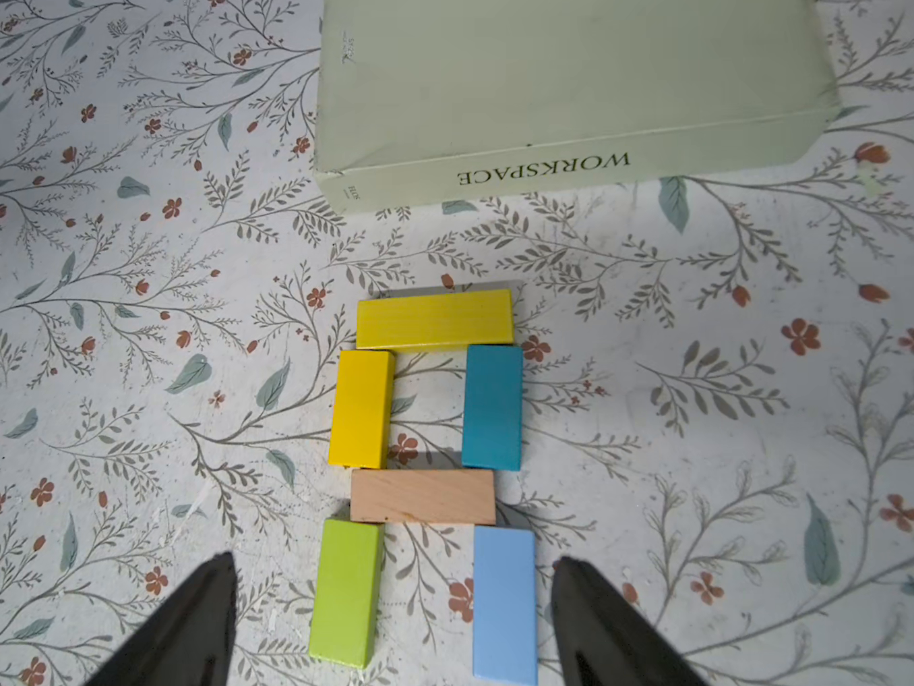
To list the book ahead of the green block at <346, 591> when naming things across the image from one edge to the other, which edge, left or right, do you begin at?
right

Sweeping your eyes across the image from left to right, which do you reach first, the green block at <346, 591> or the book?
the green block

